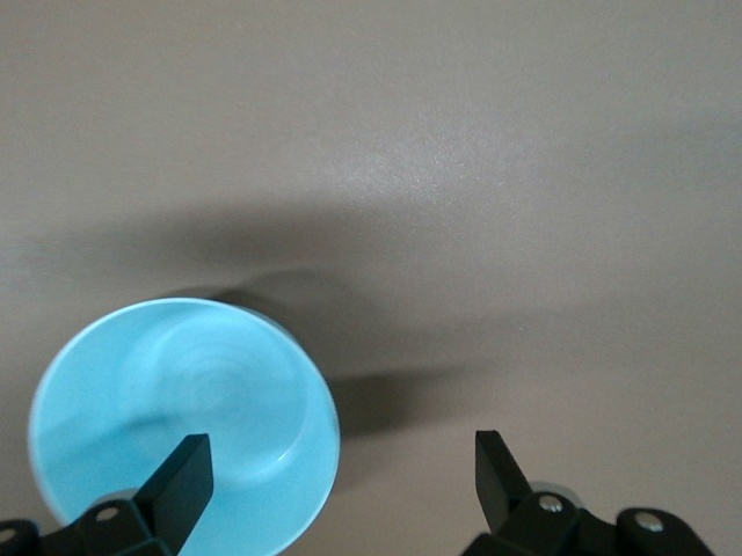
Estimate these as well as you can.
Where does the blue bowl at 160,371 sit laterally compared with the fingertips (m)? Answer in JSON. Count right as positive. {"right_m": -0.094}
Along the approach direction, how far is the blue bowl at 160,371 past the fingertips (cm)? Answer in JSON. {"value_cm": 5.8}
